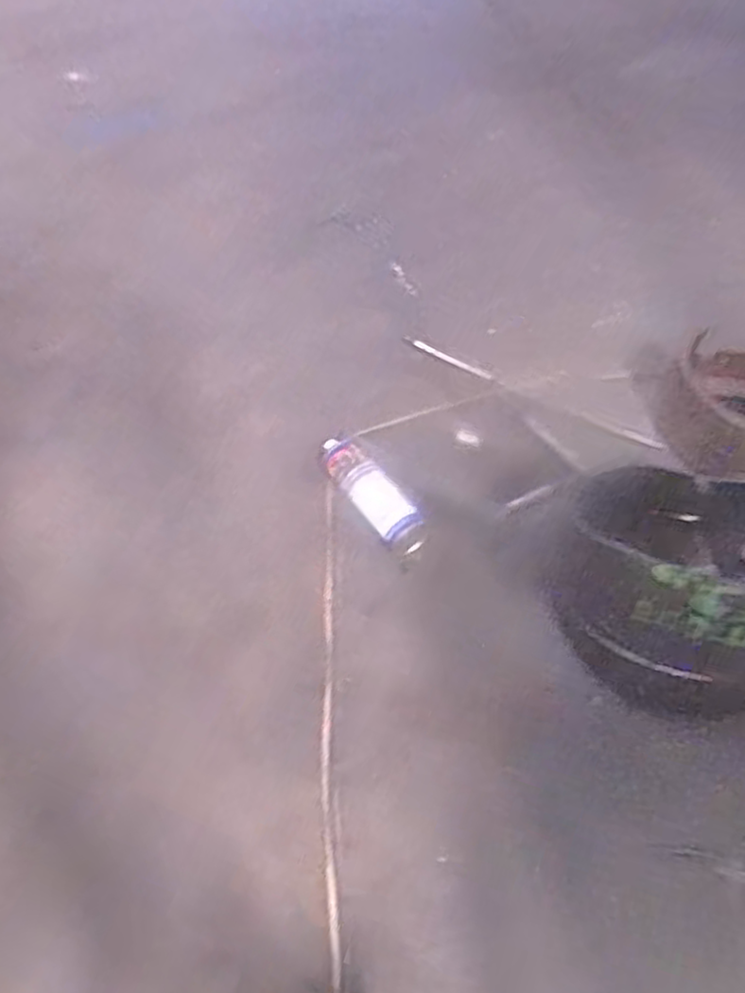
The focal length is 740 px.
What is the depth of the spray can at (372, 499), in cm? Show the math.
Opposite edges: (328, 439), (420, 549)
Real size: about 20.5 cm
Size in the image = sqrt((420 - 328)^2 + (549 - 439)^2) = 143 px
Distance = focal length * real size / size in the image = 740 * 20.5 / 143 = 106.1 cm
